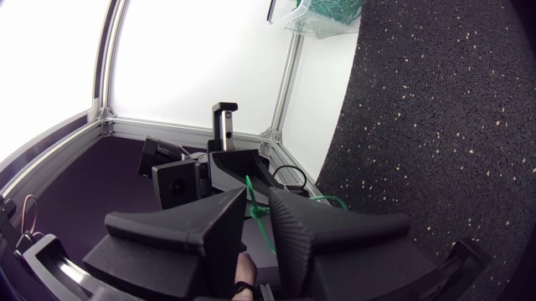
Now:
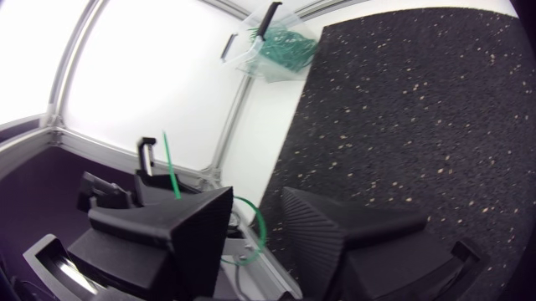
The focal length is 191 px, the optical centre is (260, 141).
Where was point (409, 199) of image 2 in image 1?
[471, 151]
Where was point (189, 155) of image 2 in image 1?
[248, 120]
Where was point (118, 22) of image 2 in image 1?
[150, 6]
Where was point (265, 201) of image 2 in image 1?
[331, 157]
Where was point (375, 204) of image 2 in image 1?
[440, 156]
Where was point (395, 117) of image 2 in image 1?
[453, 66]
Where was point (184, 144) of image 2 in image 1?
[242, 109]
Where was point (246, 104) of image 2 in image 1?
[300, 63]
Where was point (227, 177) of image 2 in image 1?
[288, 138]
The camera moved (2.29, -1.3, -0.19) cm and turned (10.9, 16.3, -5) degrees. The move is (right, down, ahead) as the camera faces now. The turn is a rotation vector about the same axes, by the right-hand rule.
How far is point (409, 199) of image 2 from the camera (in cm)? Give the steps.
Match in image 1: (471, 151)
Lens distortion: too large to triangulate
Depth ≈ 18.7 cm
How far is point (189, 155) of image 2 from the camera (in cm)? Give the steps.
Match in image 1: (248, 120)
Lens distortion: small
Without the rotation = (248, 120) rotated by (-10.9, -16.3, 5) degrees = (191, 153)
Shift in x = 191 - 189 = 2 px, too small to triangulate
Depth ≈ 74.5 cm
